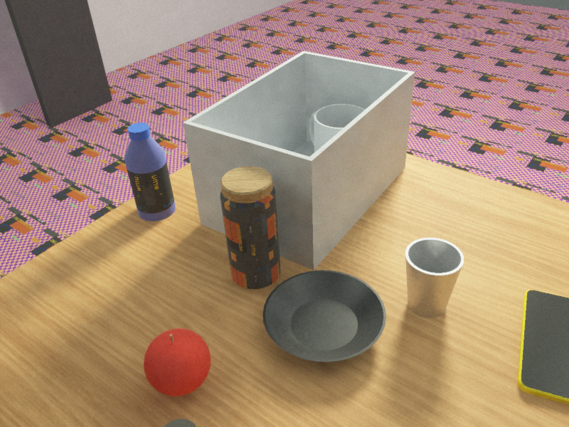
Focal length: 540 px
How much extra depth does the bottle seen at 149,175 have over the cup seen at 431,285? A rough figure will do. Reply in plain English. Along the optical axis, the bottle seen at 149,175 is offset behind the cup seen at 431,285 by 18 cm.
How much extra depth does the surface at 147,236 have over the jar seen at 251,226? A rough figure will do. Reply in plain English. Along the optical axis, the surface at 147,236 is offset behind the jar seen at 251,226 by 17 cm.
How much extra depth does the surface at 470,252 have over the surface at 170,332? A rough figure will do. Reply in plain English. Along the optical axis, the surface at 470,252 is offset behind the surface at 170,332 by 17 cm.
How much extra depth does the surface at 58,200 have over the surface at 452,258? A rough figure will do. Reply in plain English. Along the optical axis, the surface at 58,200 is offset behind the surface at 452,258 by 189 cm.
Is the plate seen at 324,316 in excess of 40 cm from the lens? Yes.
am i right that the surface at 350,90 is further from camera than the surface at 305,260 Yes.
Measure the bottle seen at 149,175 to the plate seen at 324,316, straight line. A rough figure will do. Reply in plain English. Between the bottle seen at 149,175 and the plate seen at 324,316, the distance is 33 cm.
